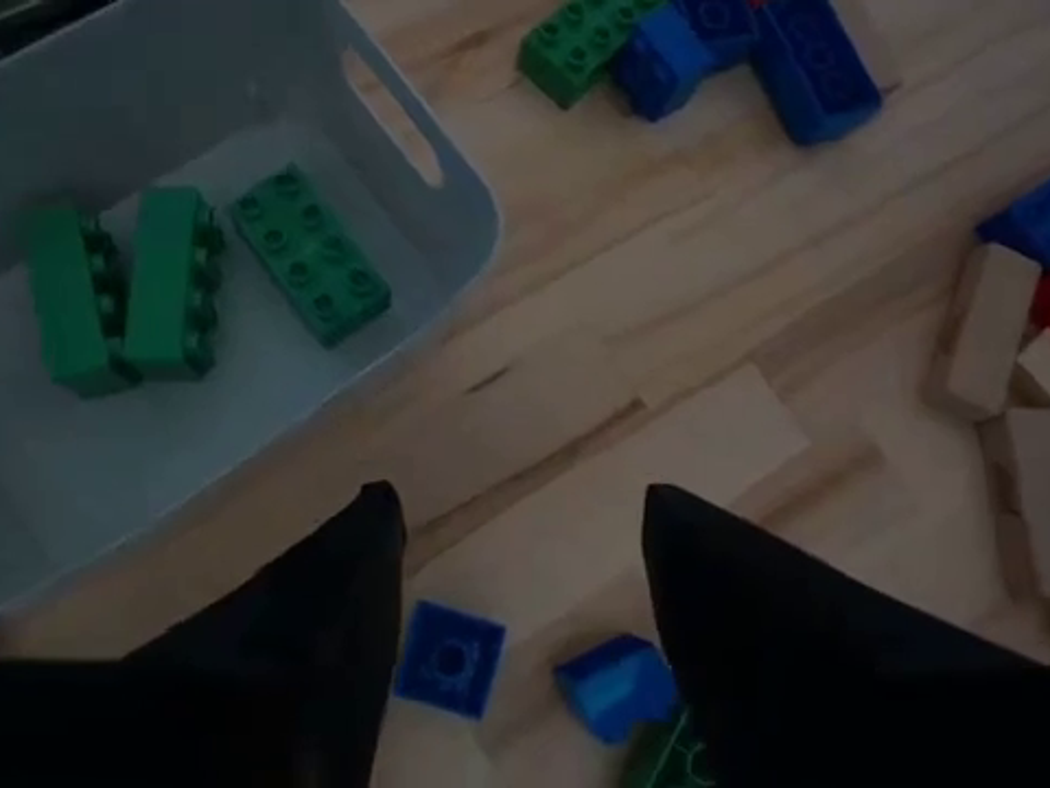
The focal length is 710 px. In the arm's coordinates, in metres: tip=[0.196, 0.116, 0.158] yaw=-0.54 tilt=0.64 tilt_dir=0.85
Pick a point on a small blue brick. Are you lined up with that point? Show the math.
Small blue brick: pixel (1046, 226)
Going straight down, the gripper lands at: (439, 572)
Offset right in the image: about 0.259 m
Offset up in the image: about 0.144 m
Image right, in the arm's axes = (cos(yaw), sin(yaw)) = (cos(-0.54), sin(-0.54)) = (0.858, -0.514)
Image up, in the arm's axes = (-sin(yaw), cos(yaw)) = (0.514, 0.858)
Move = offset right * image right + offset up * image up = 0.259 * (0.858, -0.514) + 0.144 * (0.514, 0.858) = (0.296, -0.010) m
Target = tip + move = (0.196, 0.116) + (0.296, -0.010) = (0.492, 0.106) m
Length of the move = sqrt(0.296^2 + (-0.010)^2) = 0.296 m
Lined up (within 0.02 m)? 0.296 >= 0.02, so no
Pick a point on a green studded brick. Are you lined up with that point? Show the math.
Green studded brick: pixel (333, 285)
Going straight down, the gripper lands at: (439, 572)
Offset right in the image: about -0.042 m
Offset up in the image: about 0.102 m
Image right, in the arm's axes = (cos(yaw), sin(yaw)) = (cos(-0.54), sin(-0.54)) = (0.858, -0.514)
Image up, in the arm's axes = (-sin(yaw), cos(yaw)) = (0.514, 0.858)
Move = offset right * image right + offset up * image up = -0.042 * (0.858, -0.514) + 0.102 * (0.514, 0.858) = (0.016, 0.109) m
Target = tip + move = (0.196, 0.116) + (0.016, 0.109) = (0.212, 0.225) m
Length of the move = sqrt(0.016^2 + 0.109^2) = 0.110 m
Lined up (within 0.02 m)? 0.110 >= 0.02, so no
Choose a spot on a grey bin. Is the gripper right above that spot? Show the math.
Grey bin: pixel (187, 90)
Going straight down, the gripper lands at: (439, 572)
Offset right in the image: about -0.098 m
Offset up in the image: about 0.170 m
Image right, in the arm's axes = (cos(yaw), sin(yaw)) = (cos(-0.54), sin(-0.54)) = (0.858, -0.514)
Image up, in the arm's axes = (-sin(yaw), cos(yaw)) = (0.514, 0.858)
Move = offset right * image right + offset up * image up = -0.098 * (0.858, -0.514) + 0.170 * (0.514, 0.858) = (0.003, 0.196) m
Target = tip + move = (0.196, 0.116) + (0.003, 0.196) = (0.199, 0.312) m
Length of the move = sqrt(0.003^2 + 0.196^2) = 0.196 m
Lined up (within 0.02 m)? 0.196 >= 0.02, so no
